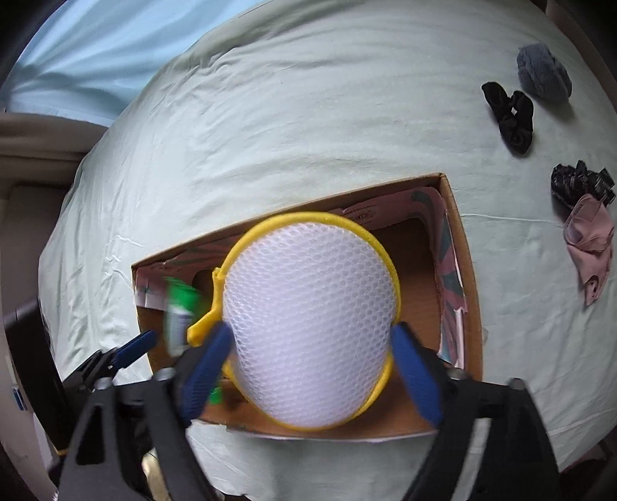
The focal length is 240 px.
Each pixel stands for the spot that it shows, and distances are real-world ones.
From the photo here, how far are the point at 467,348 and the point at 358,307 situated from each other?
8.1 centimetres

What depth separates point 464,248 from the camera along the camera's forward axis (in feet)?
0.374

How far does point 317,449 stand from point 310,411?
0.668 feet

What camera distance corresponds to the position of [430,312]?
0.193 metres

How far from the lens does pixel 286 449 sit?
9.98 inches

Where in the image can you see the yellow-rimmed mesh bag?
(309,320)

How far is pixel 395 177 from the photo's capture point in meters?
0.214

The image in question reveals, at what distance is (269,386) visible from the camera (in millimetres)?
115

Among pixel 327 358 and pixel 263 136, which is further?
pixel 263 136

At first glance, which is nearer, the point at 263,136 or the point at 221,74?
the point at 263,136

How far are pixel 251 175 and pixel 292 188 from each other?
2.42 inches

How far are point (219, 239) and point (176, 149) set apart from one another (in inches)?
10.94

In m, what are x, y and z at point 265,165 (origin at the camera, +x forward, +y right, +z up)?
(0.266, -0.050, 0.115)

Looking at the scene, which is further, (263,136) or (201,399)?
(263,136)

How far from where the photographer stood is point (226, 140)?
0.291 metres

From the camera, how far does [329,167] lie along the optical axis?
0.238m

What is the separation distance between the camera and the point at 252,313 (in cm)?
11.8

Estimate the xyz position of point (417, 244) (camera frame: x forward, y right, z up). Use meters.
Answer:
(0.201, 0.100, 0.016)
